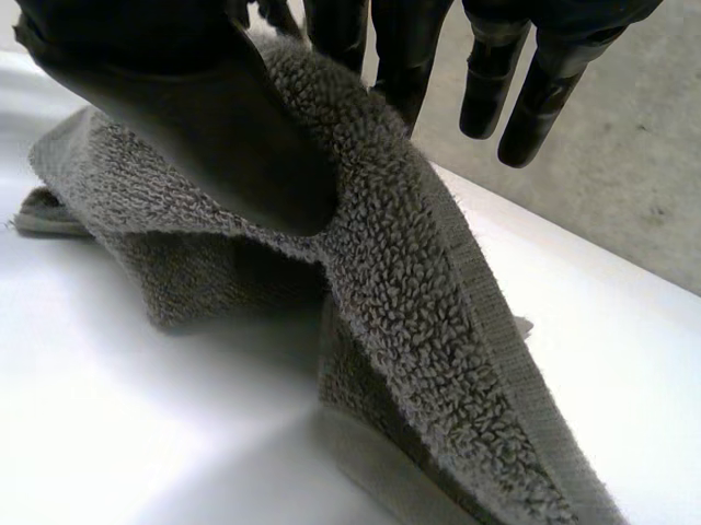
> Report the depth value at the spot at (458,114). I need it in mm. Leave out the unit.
750
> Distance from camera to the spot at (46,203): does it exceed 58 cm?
No.
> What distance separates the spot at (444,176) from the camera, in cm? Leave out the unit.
72.8
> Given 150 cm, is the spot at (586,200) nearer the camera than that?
Yes.
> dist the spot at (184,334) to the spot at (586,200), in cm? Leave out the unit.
61.9
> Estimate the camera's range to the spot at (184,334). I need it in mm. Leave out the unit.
216
